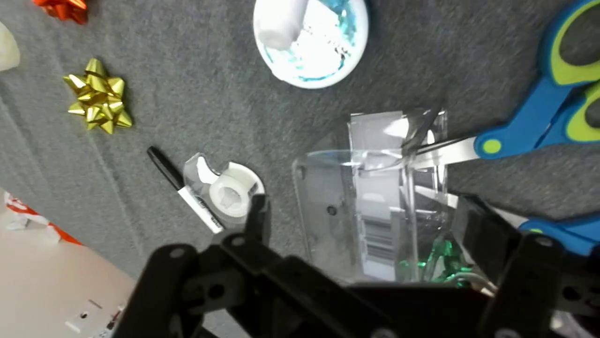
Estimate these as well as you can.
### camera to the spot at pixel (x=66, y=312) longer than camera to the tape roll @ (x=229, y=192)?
yes

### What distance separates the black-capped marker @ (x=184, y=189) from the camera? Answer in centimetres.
35.5 centimetres

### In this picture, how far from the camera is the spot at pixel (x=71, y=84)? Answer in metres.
0.315 metres

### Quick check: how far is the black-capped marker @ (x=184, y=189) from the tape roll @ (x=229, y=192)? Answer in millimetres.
62 millimetres

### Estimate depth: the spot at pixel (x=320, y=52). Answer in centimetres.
22.4 centimetres

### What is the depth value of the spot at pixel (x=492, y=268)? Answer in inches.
5.2 inches

